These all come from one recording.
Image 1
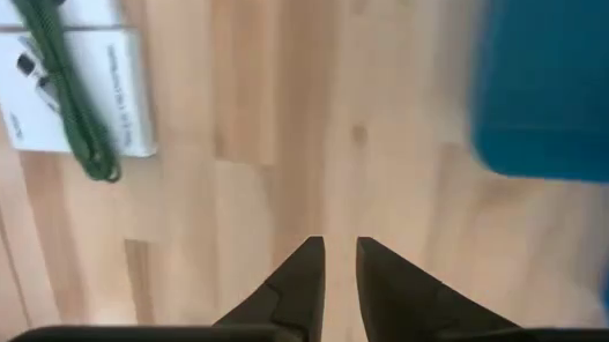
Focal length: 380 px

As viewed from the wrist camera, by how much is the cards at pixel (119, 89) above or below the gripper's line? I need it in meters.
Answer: Up: 0.028 m
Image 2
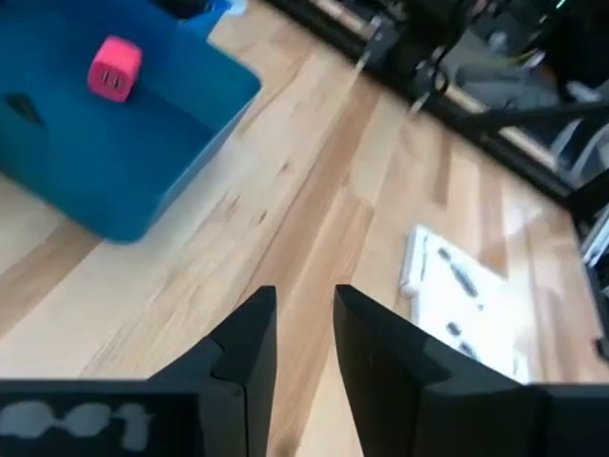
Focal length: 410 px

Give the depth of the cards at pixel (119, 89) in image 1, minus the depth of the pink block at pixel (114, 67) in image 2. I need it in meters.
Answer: -0.076 m
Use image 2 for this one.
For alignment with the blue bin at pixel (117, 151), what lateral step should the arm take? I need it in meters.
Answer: Left: 0.133 m
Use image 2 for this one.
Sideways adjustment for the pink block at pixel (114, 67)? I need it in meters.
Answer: Left: 0.137 m
